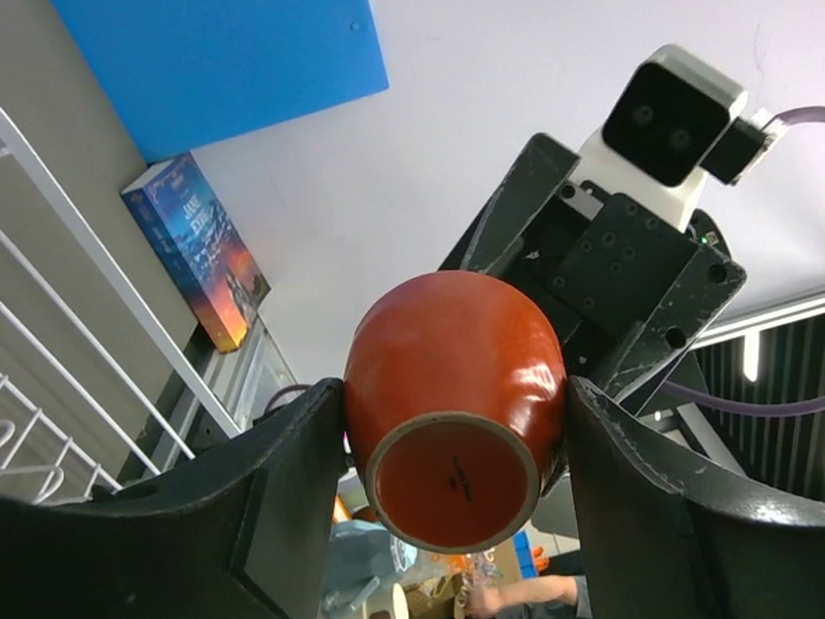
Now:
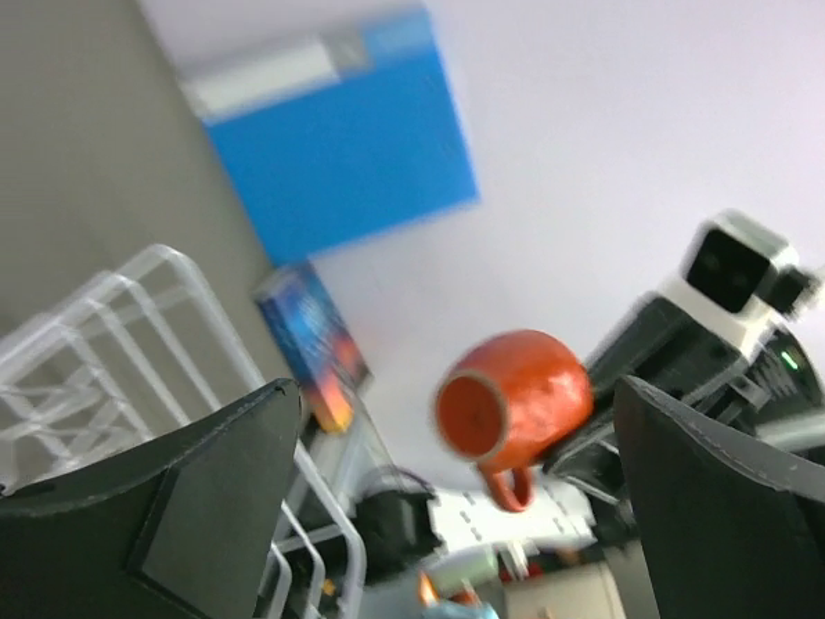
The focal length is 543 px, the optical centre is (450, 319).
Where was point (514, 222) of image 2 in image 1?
[425, 117]
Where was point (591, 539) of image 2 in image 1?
hidden
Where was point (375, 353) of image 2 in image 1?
[273, 263]
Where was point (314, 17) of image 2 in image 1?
out of view
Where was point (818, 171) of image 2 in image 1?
[733, 74]
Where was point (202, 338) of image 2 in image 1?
[52, 238]
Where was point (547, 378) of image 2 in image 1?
moved
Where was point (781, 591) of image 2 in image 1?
on the gripper
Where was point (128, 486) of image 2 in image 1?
on the gripper
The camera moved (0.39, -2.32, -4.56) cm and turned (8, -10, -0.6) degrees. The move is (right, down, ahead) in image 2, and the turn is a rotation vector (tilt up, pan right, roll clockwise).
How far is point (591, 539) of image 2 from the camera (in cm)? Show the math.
Same point in image 1: hidden, so can't triangulate
Estimated depth ≈ 57.1 cm
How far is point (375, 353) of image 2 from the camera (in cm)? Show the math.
Same point in image 1: (273, 263)
Lens distortion: small
Corrected for the turn = (273, 263) rotated by (-8, 10, 0.6) degrees = (374, 339)
Shift in y = 339 − 353 = -14 px
Pixels from centre = 339 − 319 = 20 px
Depth = (focal length × move down − pixels from centre × move ahead) ÷ shift = (543 × (-2.32) − 20 × (-4.56)) ÷ (-14) = (-1259.76 − (-91.2)) ÷ (-14) = -1168.56 ÷ (-14) = 83.5 cm
